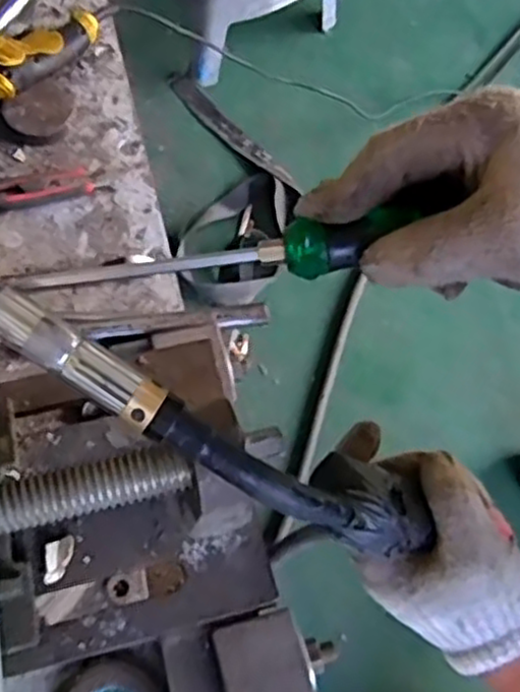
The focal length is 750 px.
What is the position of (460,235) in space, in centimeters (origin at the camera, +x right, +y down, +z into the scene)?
(8.1, -4.5, 30.2)

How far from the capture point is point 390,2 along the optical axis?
1634mm

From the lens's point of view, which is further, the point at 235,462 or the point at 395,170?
the point at 235,462

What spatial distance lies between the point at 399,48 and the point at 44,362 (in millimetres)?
1492

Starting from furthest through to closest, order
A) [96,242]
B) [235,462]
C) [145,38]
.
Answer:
[145,38], [96,242], [235,462]

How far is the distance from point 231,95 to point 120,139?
28.42 inches

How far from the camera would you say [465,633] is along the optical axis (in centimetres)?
43.4

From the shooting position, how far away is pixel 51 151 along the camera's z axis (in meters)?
0.835

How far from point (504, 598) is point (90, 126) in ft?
2.167

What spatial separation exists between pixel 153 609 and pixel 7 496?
11.0 centimetres

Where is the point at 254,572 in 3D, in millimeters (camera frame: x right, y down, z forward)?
(-4, 133, 472)

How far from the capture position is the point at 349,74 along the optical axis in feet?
5.095

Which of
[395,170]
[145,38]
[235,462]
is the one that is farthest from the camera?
[145,38]

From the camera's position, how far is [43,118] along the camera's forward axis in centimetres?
81.9

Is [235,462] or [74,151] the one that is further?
[74,151]

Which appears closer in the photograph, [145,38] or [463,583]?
[463,583]

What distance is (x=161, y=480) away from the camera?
0.433m

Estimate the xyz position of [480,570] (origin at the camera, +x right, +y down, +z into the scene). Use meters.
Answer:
(0.115, 0.115, 0.421)

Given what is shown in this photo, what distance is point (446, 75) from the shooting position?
159.0 centimetres

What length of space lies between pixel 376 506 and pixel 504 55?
1.534 metres

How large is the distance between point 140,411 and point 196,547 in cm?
15.8

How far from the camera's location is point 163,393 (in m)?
0.353

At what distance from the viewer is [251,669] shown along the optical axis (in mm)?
637
